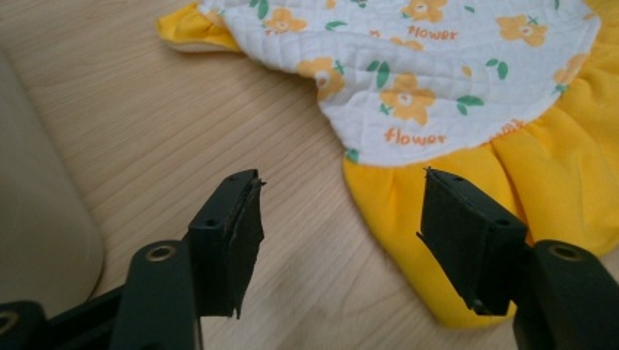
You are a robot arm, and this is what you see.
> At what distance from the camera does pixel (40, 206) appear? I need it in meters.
Roughly 0.11m.
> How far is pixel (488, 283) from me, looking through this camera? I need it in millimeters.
Roughly 72mm.
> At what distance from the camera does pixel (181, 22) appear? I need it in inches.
Roughly 8in.
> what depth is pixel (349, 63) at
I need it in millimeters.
Roughly 171mm.
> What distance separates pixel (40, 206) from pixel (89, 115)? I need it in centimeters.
Roughly 10cm.
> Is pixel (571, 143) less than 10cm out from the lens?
Nope.
